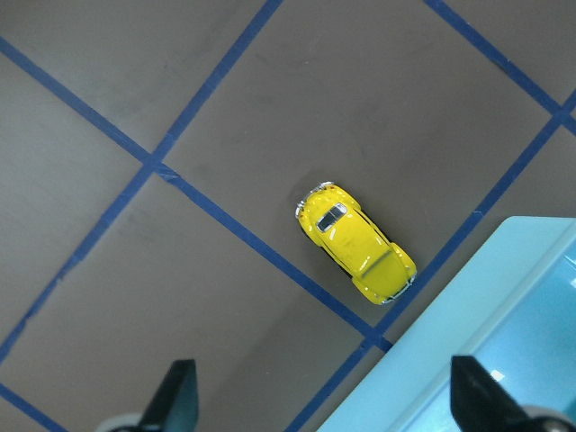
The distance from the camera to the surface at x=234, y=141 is 34.1 cm.
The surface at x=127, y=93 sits 33.6 cm from the camera.
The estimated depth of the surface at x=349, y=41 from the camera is 33.2 cm.
